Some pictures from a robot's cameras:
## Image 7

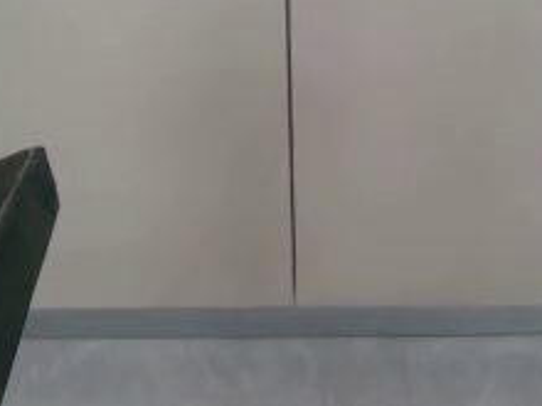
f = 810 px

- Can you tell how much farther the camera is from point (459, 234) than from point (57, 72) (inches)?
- 5.2 inches
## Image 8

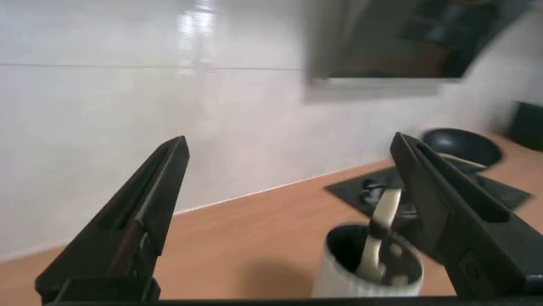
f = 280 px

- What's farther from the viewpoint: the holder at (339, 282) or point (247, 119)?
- Point (247, 119)
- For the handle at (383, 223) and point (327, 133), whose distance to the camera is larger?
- Point (327, 133)
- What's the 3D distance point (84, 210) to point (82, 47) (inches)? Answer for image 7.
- 7.1 inches
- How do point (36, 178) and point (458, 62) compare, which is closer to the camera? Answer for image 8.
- Point (36, 178)
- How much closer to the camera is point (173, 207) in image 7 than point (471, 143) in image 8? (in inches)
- 14.6 inches
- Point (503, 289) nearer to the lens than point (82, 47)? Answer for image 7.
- No
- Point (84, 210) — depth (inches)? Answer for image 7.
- 30.1 inches
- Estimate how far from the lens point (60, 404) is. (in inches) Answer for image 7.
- 36.3 inches
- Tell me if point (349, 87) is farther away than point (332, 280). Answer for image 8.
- Yes
